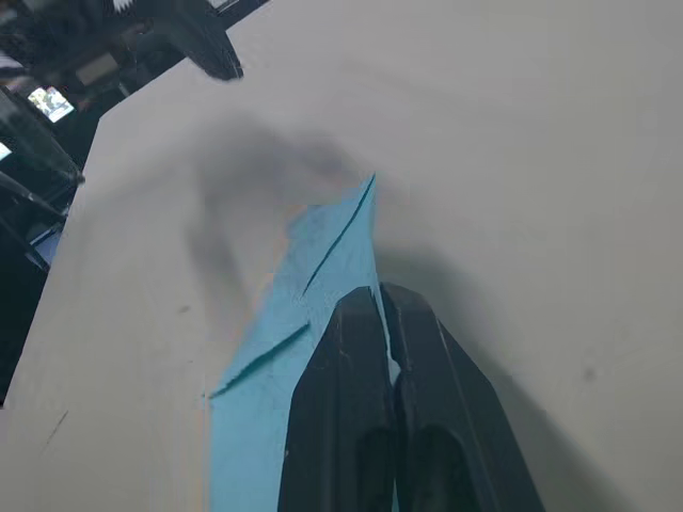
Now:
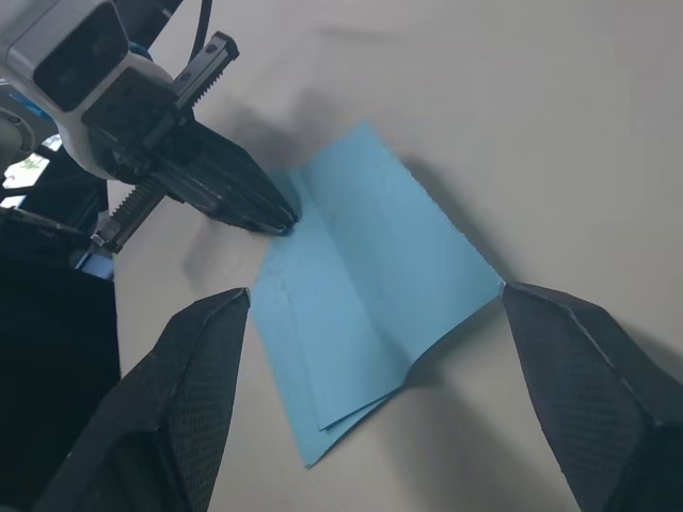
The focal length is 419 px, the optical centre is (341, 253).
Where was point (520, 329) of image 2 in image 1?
on the gripper
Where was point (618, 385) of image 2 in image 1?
on the gripper
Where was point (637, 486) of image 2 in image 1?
on the gripper
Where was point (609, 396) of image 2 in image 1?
on the gripper
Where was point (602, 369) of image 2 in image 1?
on the gripper
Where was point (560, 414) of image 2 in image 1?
on the gripper
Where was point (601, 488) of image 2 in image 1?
on the gripper
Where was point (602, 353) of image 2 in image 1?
on the gripper
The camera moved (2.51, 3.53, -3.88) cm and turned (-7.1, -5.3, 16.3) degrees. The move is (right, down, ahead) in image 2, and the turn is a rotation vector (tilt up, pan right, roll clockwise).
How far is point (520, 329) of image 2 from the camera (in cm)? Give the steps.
Same point in image 1: it moves with the camera, so can't triangulate
Depth ≈ 9.3 cm
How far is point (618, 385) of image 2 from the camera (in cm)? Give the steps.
Same point in image 1: it moves with the camera, so can't triangulate
Depth ≈ 6.0 cm
